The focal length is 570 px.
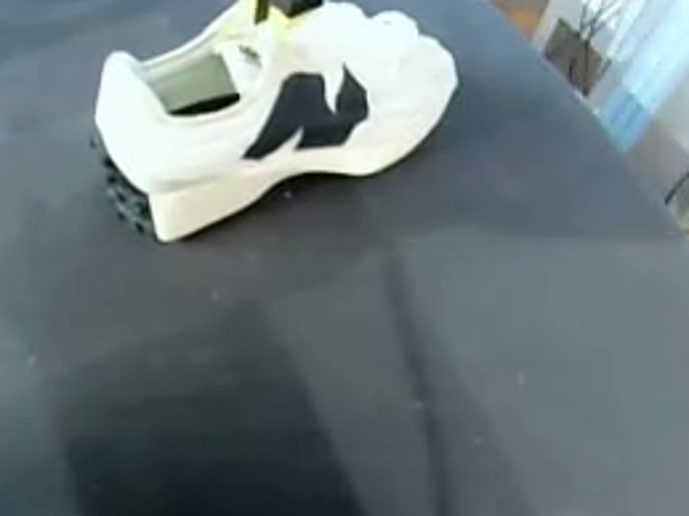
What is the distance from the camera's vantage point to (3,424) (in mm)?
289

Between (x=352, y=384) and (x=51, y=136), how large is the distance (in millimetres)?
311

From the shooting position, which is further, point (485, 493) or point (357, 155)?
point (357, 155)

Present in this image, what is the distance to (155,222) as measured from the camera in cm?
35.8

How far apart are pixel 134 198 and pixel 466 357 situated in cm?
24.5

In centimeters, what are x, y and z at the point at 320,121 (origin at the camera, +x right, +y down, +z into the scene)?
(-1.5, -9.2, 36.8)

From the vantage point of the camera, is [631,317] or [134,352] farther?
[631,317]

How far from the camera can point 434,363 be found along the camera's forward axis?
35.7cm

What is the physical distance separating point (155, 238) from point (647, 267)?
0.39 meters

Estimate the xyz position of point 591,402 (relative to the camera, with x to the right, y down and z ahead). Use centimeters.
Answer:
(17.6, 9.6, 36.1)

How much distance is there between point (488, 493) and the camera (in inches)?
12.45

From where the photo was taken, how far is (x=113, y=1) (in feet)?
1.70

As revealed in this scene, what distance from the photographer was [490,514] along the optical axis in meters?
0.31

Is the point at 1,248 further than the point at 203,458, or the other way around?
the point at 1,248

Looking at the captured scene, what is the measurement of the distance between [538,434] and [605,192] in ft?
0.80

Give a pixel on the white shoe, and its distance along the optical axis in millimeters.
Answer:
(270, 123), 344 millimeters

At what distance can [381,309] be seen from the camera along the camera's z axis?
0.37 meters

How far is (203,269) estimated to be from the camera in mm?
365
